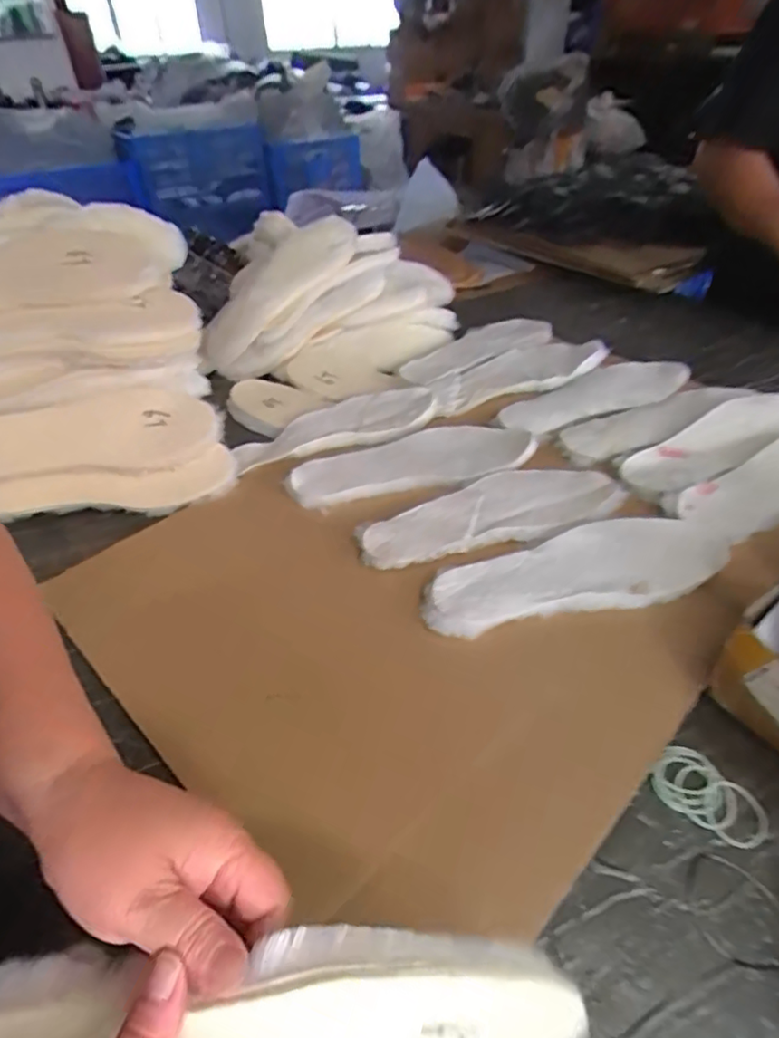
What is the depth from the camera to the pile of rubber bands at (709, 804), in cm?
42.4
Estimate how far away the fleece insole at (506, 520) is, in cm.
61.4
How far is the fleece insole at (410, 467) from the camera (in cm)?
68.8
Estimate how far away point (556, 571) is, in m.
0.551
